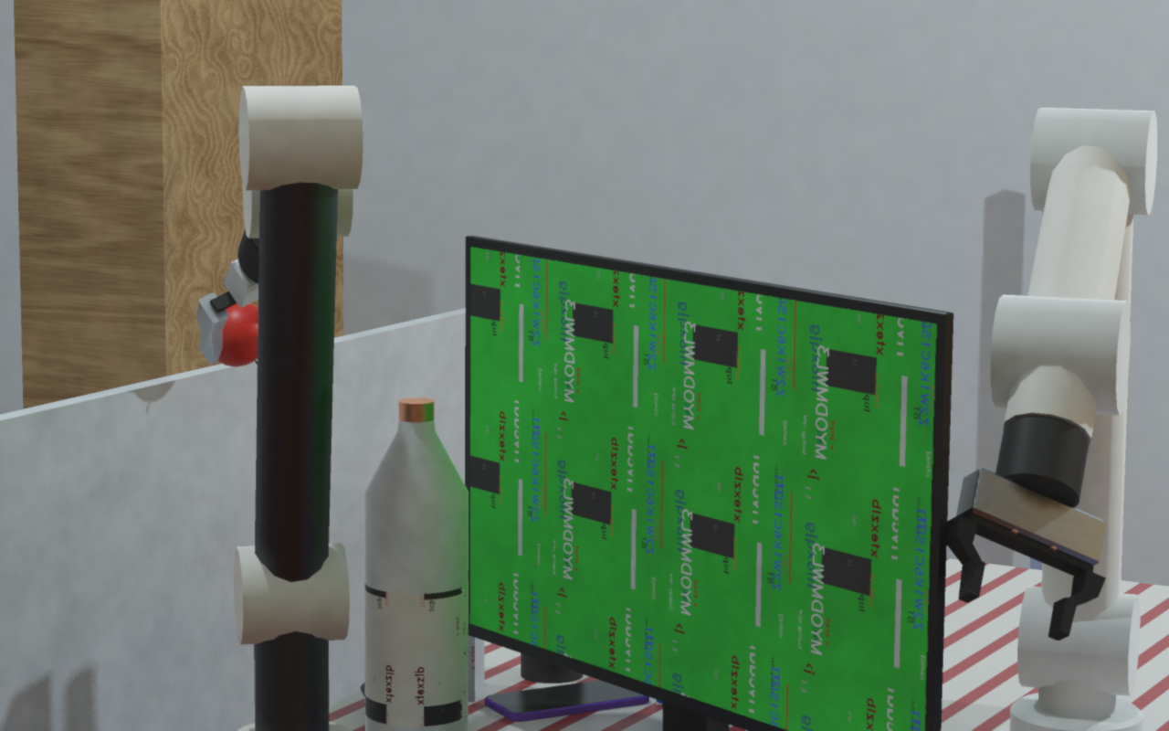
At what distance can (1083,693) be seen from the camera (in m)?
2.440

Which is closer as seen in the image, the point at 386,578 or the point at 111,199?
the point at 386,578

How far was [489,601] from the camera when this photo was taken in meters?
2.510

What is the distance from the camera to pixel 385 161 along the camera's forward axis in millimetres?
4951

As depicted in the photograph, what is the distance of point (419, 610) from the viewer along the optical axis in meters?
2.369

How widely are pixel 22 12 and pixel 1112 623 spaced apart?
1839 millimetres

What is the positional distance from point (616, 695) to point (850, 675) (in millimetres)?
480

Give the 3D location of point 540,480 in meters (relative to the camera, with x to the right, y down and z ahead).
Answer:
(-0.038, 0.099, 2.435)

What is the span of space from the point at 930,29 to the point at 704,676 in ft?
8.594

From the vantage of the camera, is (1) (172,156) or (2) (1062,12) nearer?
(1) (172,156)

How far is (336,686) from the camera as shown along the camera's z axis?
305.6 centimetres

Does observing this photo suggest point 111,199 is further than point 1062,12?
No

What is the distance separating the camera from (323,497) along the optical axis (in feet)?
7.565

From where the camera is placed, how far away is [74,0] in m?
3.616

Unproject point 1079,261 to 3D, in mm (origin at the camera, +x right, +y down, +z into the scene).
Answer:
(386, -81, 2210)

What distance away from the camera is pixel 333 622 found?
233.0cm

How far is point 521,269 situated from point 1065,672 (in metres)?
0.581

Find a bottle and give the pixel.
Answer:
[416, 582]
